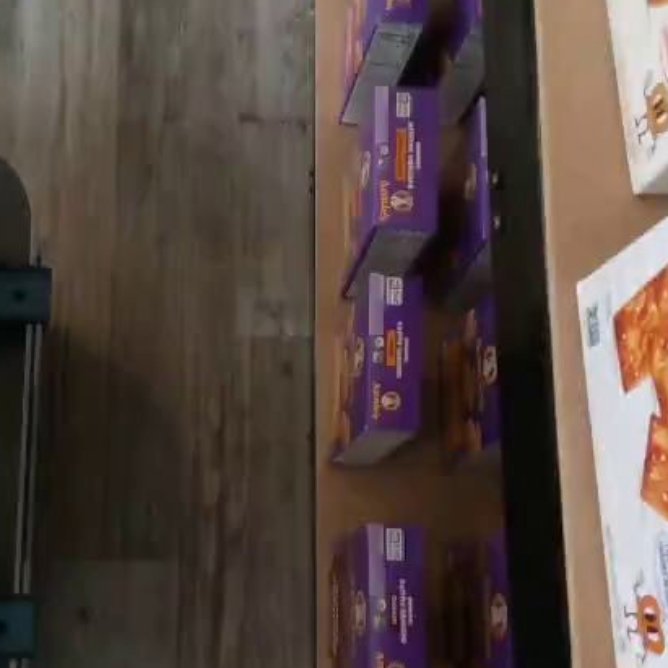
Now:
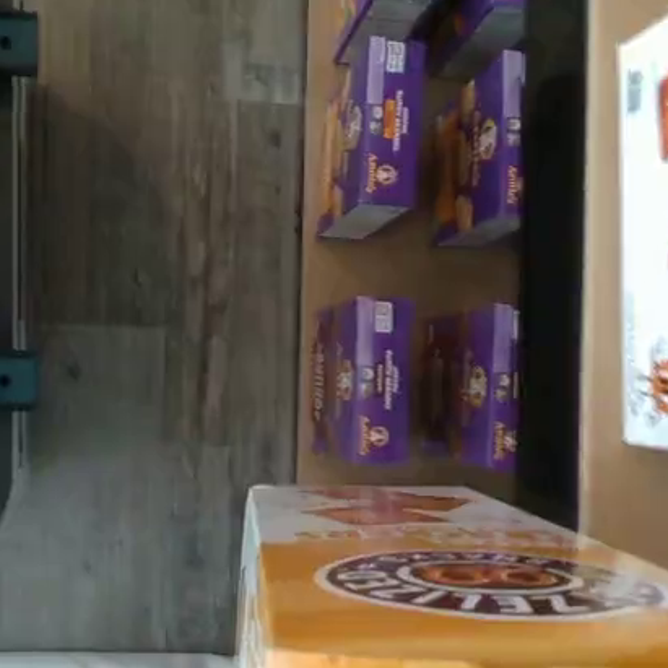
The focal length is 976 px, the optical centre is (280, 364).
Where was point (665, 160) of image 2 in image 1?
[626, 391]
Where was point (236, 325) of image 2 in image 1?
[251, 557]
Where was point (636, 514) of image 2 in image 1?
out of view
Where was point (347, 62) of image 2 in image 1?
[352, 296]
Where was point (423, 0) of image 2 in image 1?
[417, 240]
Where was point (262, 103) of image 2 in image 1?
[274, 336]
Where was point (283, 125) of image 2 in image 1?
[295, 357]
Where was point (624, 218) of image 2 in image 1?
[596, 448]
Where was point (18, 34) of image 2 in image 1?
[31, 287]
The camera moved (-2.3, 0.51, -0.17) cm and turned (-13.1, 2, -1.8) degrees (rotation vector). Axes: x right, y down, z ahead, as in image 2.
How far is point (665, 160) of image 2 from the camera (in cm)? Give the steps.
Same point in image 1: (626, 391)
Lens distortion: small
With the camera's turn undone = (626, 391) rotated by (13.1, -2, 1.8) degrees = (597, 177)
Shift in x = 597 - 665 = -68 px
Pixels from centre = 597 - 280 = 317 px
Depth = (focal length * move right - pixels from centre * move ahead) / shift = (976 * (-2.3) - 317 * (-0.17)) / (-68) = (-2244.8 - (-53.89)) / (-68) = -2190.91 / (-68) = 32.2 cm
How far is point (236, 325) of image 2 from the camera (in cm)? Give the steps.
Same point in image 1: (251, 557)
Lens distortion: small
With the camera's turn undone = (251, 557) rotated by (13.1, -2, 1.8) degrees = (215, 330)
Shift in x = 215 - 236 = -21 px
Pixels from centre = 215 - 280 = -65 px
Depth = (focal length * move right - pixels from centre * move ahead) / shift = (976 * (-2.3) - (-65) * (-0.17)) / (-21) = (-2244.8 - 11.05) / (-21) = -2255.85 / (-21) = 107.4 cm
